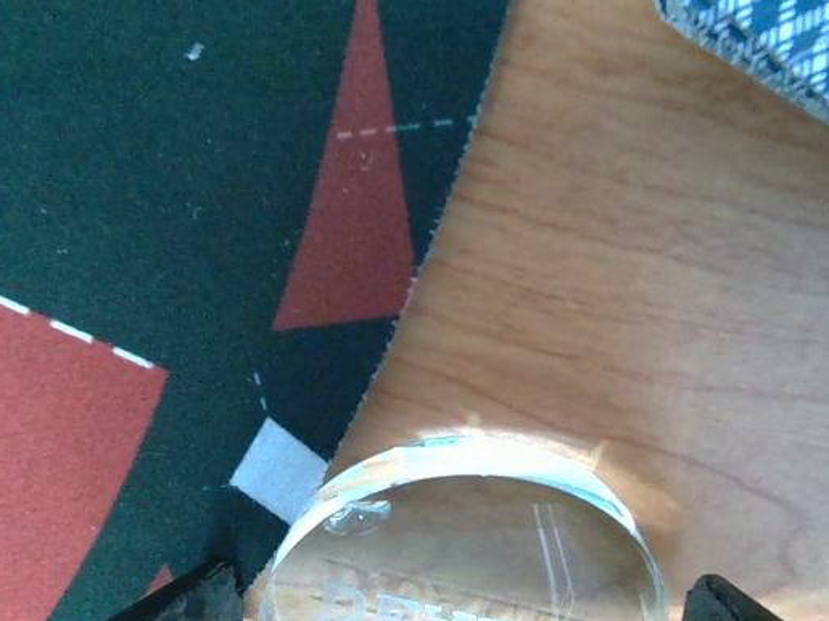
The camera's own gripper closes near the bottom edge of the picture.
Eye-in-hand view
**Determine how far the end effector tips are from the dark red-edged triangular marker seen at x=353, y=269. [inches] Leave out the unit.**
2.1

